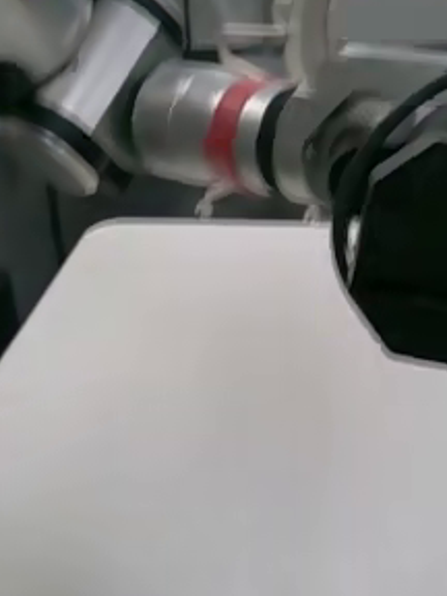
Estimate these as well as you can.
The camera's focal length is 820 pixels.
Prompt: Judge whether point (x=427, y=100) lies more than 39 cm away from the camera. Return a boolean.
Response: false

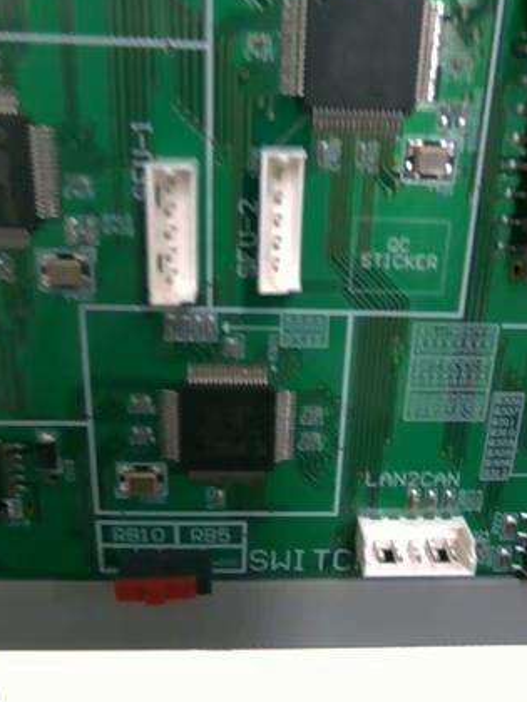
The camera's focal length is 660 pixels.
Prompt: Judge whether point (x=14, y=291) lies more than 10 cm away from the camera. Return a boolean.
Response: false

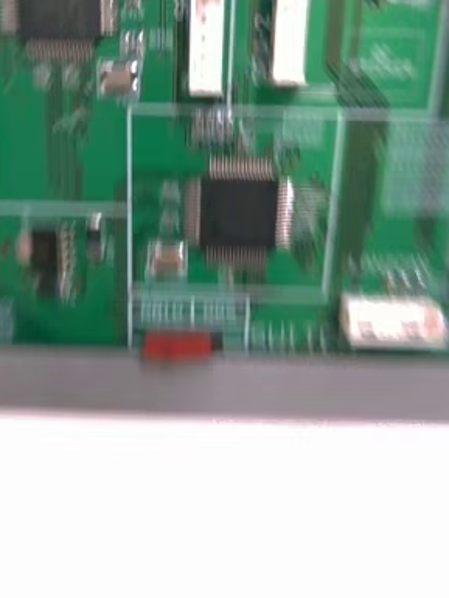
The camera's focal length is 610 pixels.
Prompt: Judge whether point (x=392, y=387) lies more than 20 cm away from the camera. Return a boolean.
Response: false

